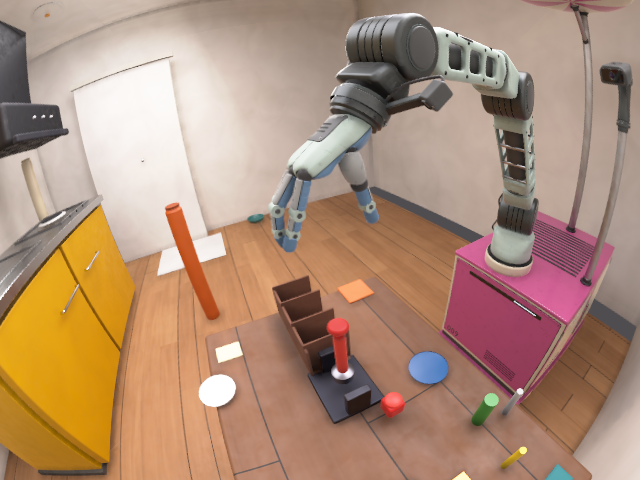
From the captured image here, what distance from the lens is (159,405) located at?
1116 mm

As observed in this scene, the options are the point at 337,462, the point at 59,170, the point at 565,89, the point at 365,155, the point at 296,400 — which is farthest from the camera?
the point at 365,155

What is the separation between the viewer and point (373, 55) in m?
0.239

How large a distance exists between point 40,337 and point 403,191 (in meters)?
3.432

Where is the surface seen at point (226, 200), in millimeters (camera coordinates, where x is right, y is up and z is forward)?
(-1053, 445, 3012)

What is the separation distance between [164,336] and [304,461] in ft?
5.541

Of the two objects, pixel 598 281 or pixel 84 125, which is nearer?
pixel 598 281

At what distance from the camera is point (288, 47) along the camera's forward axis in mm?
2570

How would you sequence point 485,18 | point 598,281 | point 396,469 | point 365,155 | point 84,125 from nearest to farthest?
point 396,469
point 598,281
point 485,18
point 84,125
point 365,155

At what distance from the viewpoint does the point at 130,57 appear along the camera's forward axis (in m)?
1.944

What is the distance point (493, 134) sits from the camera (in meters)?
1.811

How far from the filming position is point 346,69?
25.7 cm

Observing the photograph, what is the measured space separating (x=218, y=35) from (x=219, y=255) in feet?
7.482

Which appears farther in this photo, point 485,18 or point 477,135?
point 477,135

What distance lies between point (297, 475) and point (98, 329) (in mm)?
1593

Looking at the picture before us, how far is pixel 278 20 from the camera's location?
7.831 feet

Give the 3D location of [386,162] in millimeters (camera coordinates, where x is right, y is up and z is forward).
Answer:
(825, 962, 3319)

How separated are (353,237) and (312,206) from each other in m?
0.973

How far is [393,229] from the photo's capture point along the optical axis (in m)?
2.553

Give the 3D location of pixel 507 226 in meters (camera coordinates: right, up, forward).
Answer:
(0.623, 0.045, 0.787)

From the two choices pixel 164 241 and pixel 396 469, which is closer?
pixel 396 469

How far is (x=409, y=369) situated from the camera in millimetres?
391

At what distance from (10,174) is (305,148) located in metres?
3.029
